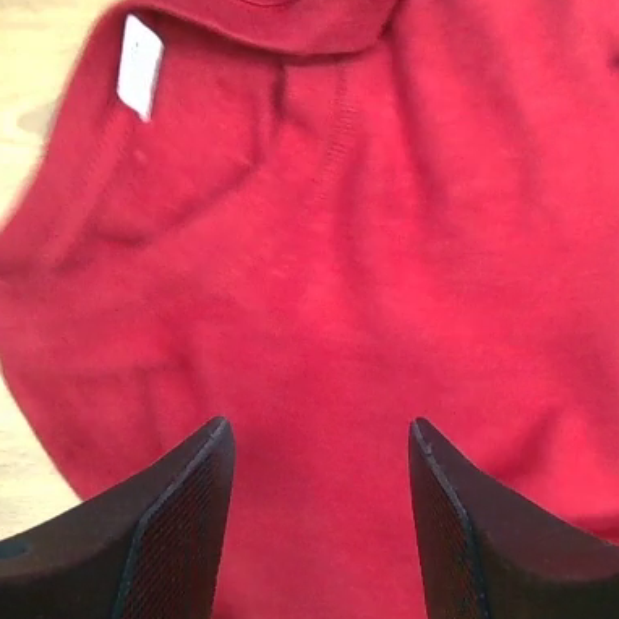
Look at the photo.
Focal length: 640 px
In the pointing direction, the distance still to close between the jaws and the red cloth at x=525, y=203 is eleven centimetres.
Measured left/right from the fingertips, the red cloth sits seven centimetres right.
